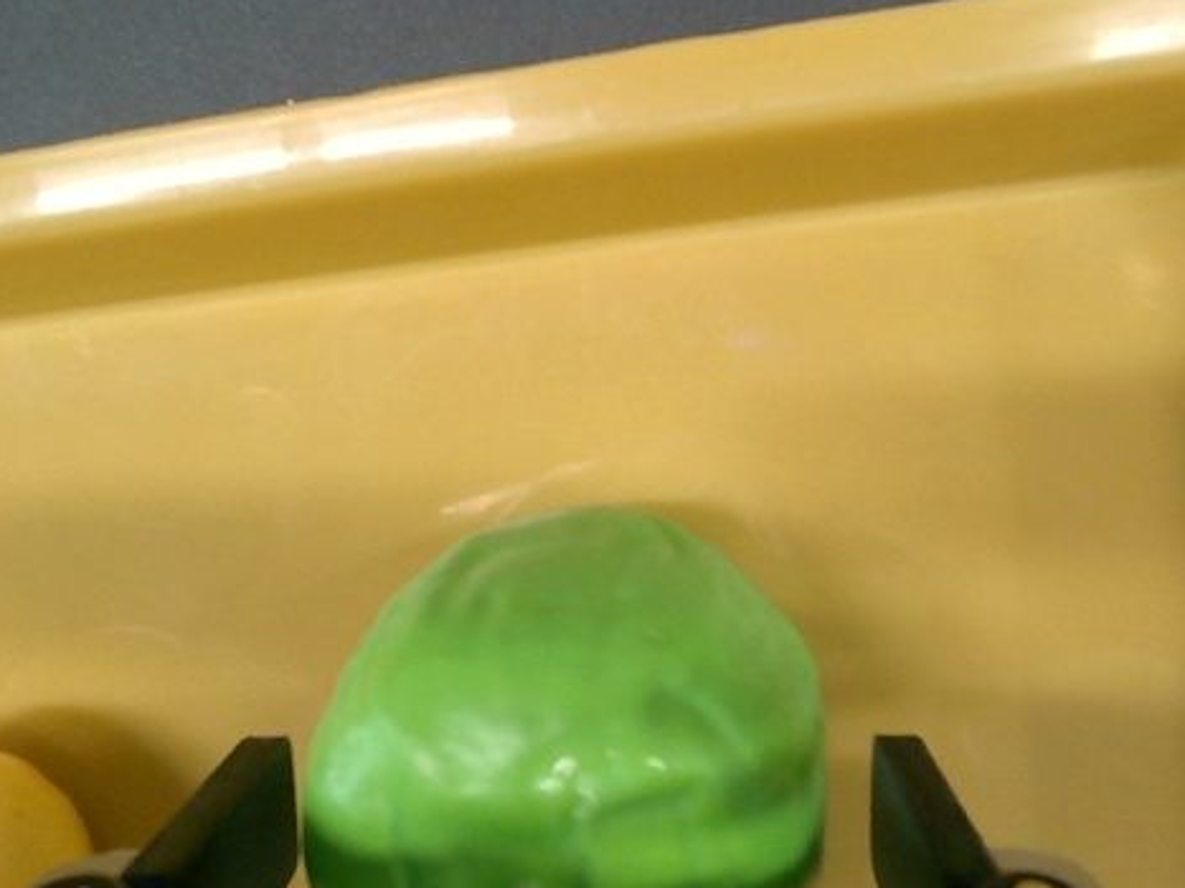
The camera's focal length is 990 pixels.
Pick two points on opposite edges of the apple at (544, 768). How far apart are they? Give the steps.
True size ≈ 6.6 cm
Opposite edges: (308, 768), (823, 768)
Size in the image = 823 - 308 = 515 px
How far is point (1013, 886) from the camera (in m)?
0.106
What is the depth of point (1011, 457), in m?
0.170
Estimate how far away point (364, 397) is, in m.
0.182
